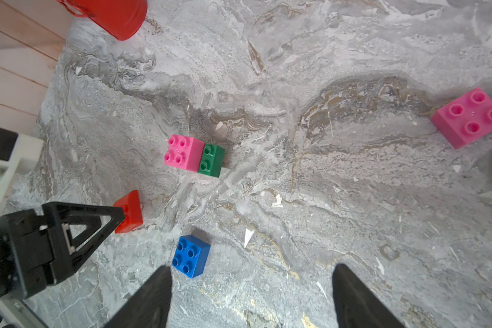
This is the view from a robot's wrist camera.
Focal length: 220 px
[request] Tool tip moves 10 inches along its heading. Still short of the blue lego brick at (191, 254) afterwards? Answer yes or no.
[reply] no
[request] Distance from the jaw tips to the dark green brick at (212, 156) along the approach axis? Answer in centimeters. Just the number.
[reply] 14.9
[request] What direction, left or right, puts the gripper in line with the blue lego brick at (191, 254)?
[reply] left
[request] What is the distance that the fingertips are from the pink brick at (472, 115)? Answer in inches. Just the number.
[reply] 8.0
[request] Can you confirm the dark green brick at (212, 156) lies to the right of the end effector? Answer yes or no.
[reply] no
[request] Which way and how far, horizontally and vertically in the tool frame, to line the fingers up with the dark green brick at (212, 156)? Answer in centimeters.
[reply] left: 4.7, down: 2.2
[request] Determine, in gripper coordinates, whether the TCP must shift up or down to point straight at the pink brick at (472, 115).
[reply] up
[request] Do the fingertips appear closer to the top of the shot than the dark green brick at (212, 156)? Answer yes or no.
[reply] no
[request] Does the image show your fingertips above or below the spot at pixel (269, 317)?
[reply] above
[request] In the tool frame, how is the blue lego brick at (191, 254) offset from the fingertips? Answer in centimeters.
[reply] left: 7.1, down: 11.5, forward: 10.8
